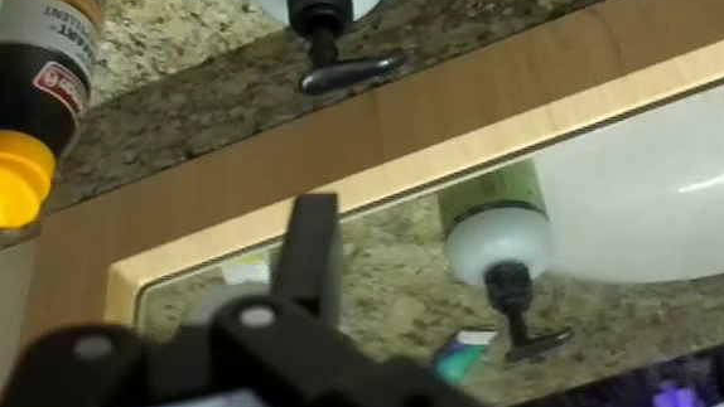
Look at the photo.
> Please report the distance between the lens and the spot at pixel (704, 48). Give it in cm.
40.6 centimetres
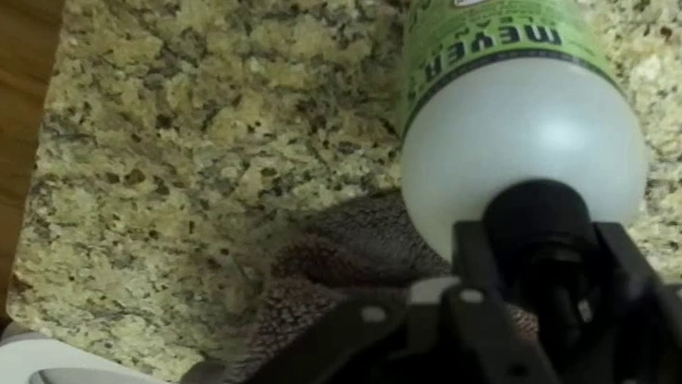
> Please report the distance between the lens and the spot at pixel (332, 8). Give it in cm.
28.3 centimetres
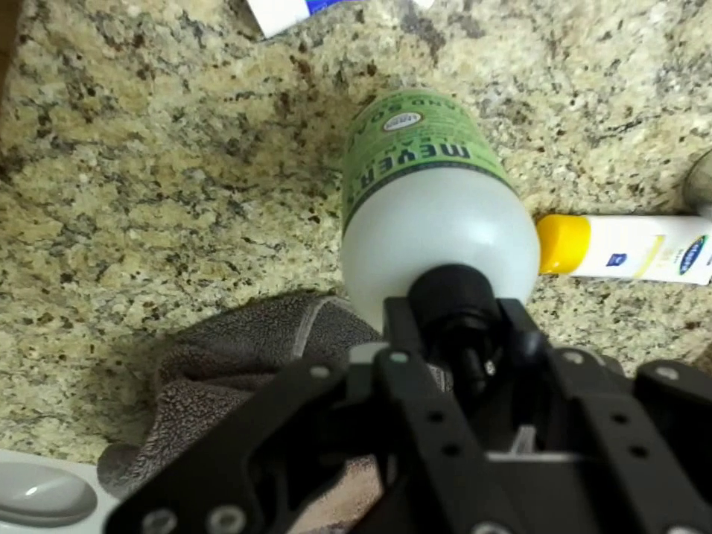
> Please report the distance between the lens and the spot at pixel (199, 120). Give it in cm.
31.2 centimetres
